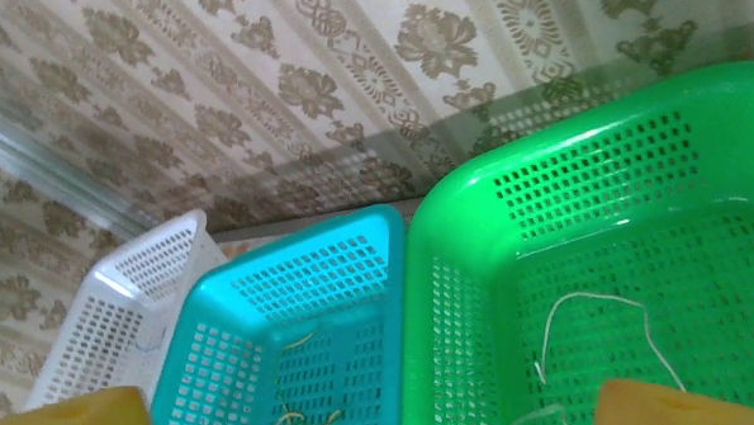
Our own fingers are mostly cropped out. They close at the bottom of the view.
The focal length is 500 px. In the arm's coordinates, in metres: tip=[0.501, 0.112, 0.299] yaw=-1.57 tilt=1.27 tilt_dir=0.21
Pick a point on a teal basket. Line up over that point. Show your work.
Teal basket: pixel (200, 374)
Spot straight below the gripper: below the image
Offset right in the image ≈ -0.333 m
Offset up in the image ≈ 0.187 m
Image right, in the arm's axes = (cos(yaw), sin(yaw)) = (cos(-1.57), sin(-1.57)) = (0.001, -1.000)
Image up, in the arm's axes = (-sin(yaw), cos(yaw)) = (1.000, 0.001)
Move = offset right * image right + offset up * image up = -0.333 * (0.001, -1.000) + 0.187 * (1.000, 0.001) = (0.187, 0.333) m
Target = tip + move = (0.501, 0.112) + (0.187, 0.333) = (0.688, 0.445) m
Length of the move = sqrt(0.187^2 + 0.333^2) = 0.382 m
Lined up to begin with (within 0.02 m)? 0.382 >= 0.02, so no
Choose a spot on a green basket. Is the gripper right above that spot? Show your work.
Green basket: pixel (465, 298)
Spot straight below the gripper: below the image
Offset right in the image ≈ -0.065 m
Offset up in the image ≈ 0.180 m
Image right, in the arm's axes = (cos(yaw), sin(yaw)) = (cos(-1.57), sin(-1.57)) = (0.001, -1.000)
Image up, in the arm's axes = (-sin(yaw), cos(yaw)) = (1.000, 0.001)
Move = offset right * image right + offset up * image up = -0.065 * (0.001, -1.000) + 0.180 * (1.000, 0.001) = (0.180, 0.065) m
Target = tip + move = (0.501, 0.112) + (0.180, 0.065) = (0.681, 0.177) m
Length of the move = sqrt(0.180^2 + 0.065^2) = 0.191 m
Lined up (within 0.02 m)? 0.191 >= 0.02, so no
